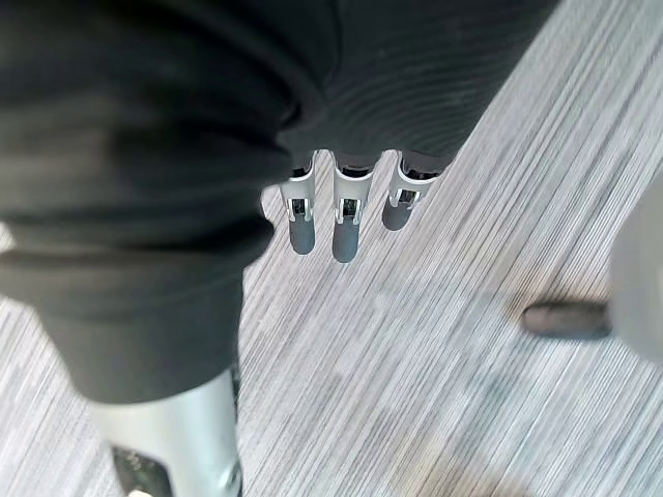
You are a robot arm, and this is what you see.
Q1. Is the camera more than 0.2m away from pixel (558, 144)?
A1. Yes.

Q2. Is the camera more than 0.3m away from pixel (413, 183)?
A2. No.

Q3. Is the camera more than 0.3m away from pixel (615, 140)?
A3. Yes.

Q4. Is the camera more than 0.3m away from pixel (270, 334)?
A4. Yes.

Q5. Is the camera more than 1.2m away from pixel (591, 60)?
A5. No.

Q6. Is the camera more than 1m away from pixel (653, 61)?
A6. No.

